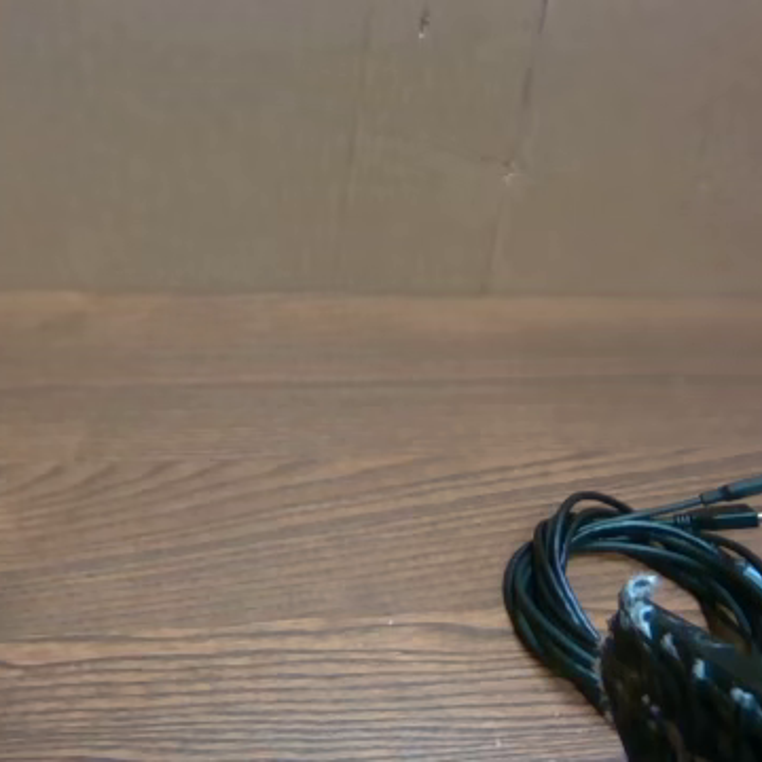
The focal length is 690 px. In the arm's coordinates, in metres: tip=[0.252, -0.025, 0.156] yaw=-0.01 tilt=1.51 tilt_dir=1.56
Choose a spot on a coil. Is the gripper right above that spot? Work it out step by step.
Coil: at (617, 572)
Where the gripper would land: below the picture
Gap right in the picture: about 0.183 m
Gap up in the picture: about 0.187 m
Picture right, in the arm's axes = (cos(yaw), sin(yaw)) = (cos(-0.01), sin(-0.01)) = (1.000, -0.010)
Picture up, in the arm's axes = (-sin(yaw), cos(yaw)) = (0.010, 1.000)
Move = gap right * picture right + gap up * picture up = 0.183 * (1.000, -0.010) + 0.187 * (0.010, 1.000) = (0.185, 0.185) m
Target = tip + move = (0.252, -0.025) + (0.185, 0.185) = (0.437, 0.160) m
Distance to move = sqrt(0.185^2 + 0.185^2) = 0.262 m
Lined up (within 0.02 m)? 0.262 >= 0.02, so no
